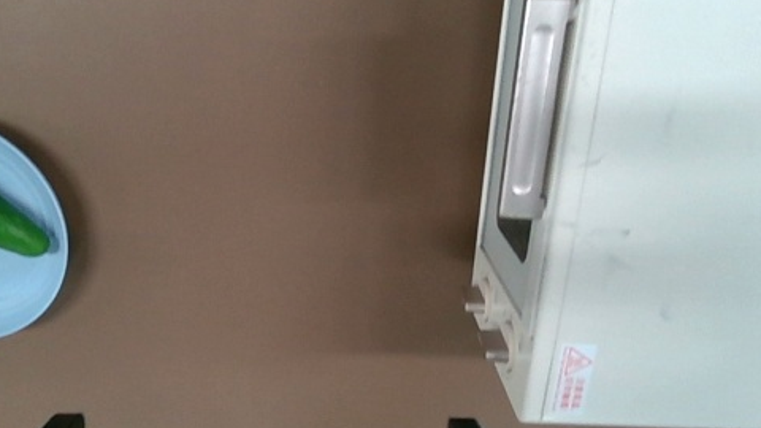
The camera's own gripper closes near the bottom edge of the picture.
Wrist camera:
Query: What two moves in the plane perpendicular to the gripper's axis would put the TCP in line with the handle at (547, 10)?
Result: Right 137 millimeters; up 139 millimeters
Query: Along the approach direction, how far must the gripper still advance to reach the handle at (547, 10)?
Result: 203 millimeters
